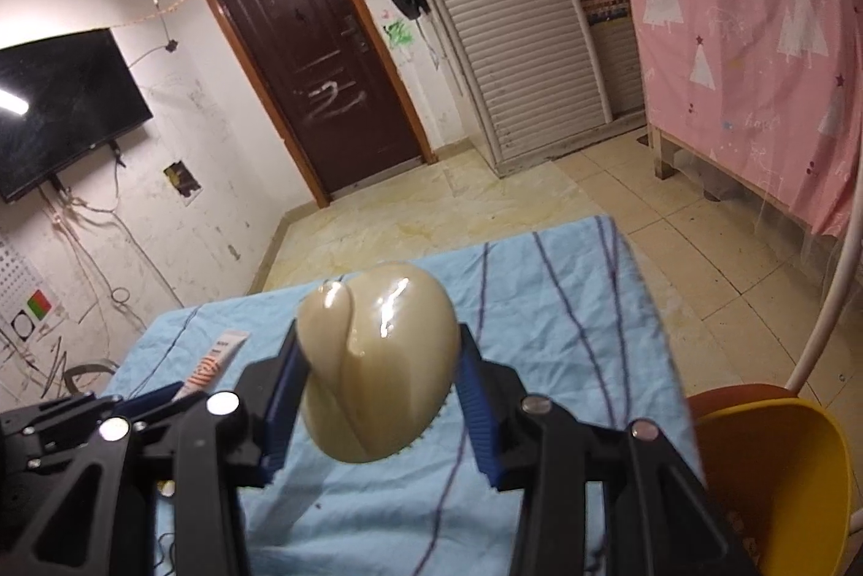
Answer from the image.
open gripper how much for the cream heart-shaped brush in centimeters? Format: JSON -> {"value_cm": 4.1}
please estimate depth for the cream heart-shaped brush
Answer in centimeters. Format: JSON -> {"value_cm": 9.7}
